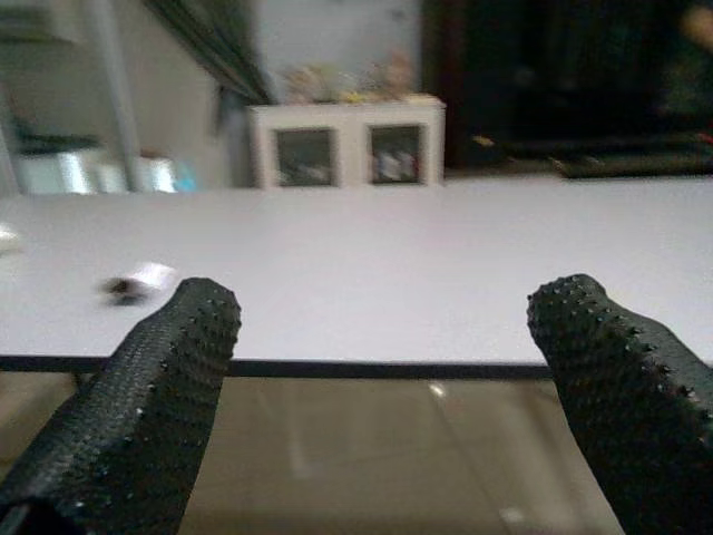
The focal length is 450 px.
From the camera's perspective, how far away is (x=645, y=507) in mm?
68

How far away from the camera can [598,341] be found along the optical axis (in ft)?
0.262

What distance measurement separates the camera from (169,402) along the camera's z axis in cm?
6.9

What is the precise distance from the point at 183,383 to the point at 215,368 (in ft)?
0.051

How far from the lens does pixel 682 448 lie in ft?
0.199

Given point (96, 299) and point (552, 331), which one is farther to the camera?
point (96, 299)

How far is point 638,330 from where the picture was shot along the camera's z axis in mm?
75

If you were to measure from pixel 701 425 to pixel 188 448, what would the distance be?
75 millimetres

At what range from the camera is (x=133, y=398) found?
0.063 meters

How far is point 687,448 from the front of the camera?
60mm

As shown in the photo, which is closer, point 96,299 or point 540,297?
point 540,297

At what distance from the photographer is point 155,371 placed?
6.7cm

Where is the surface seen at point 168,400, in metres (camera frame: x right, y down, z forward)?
(-0.028, 0.020, 0.069)

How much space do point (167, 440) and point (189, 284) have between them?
0.034m

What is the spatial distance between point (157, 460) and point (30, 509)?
0.048 feet

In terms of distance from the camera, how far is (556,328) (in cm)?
9.3

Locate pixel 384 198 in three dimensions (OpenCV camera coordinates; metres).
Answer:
(0.056, -0.119, 0.807)

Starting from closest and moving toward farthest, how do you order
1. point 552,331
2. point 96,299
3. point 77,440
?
1. point 77,440
2. point 552,331
3. point 96,299

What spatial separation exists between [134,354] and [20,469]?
19mm

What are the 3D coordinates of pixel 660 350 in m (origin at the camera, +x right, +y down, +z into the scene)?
(0.048, 0.013, 0.070)

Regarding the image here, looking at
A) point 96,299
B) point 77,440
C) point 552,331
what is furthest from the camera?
point 96,299

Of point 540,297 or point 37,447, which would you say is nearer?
point 37,447

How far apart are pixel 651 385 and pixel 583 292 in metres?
0.026
